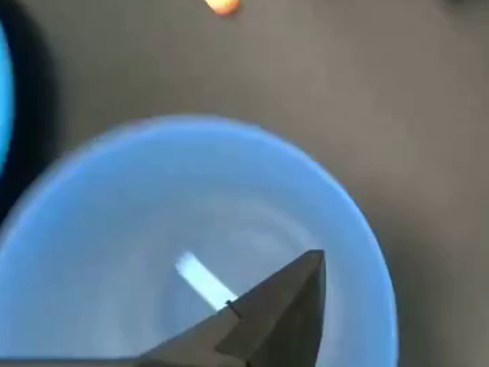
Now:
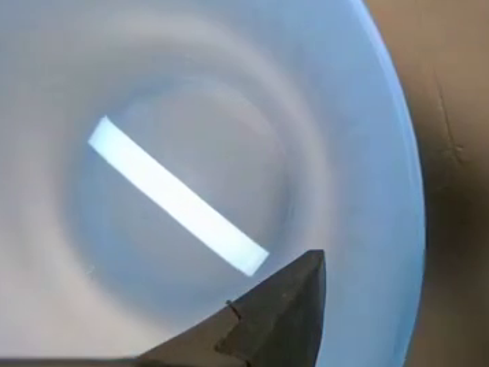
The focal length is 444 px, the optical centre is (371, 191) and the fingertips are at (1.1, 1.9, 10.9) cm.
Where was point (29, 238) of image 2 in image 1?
[115, 326]
